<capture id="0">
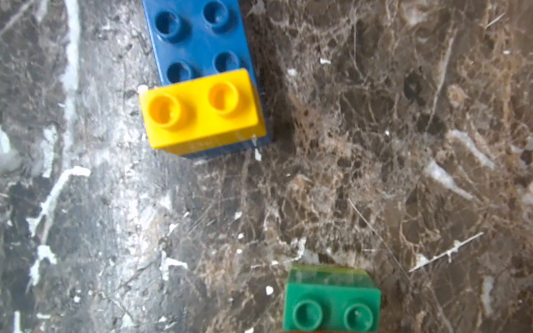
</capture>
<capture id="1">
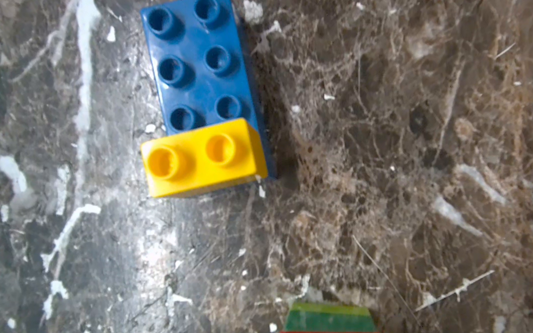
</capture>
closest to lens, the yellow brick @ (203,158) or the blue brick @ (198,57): yellow brick
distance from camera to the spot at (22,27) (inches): 6
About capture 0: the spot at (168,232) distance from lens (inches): 6
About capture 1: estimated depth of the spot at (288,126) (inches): 5
